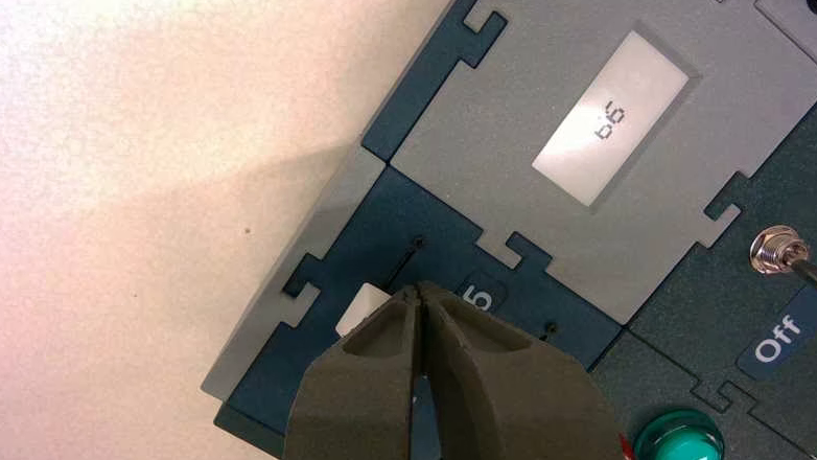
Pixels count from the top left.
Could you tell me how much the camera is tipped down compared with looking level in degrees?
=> approximately 75°
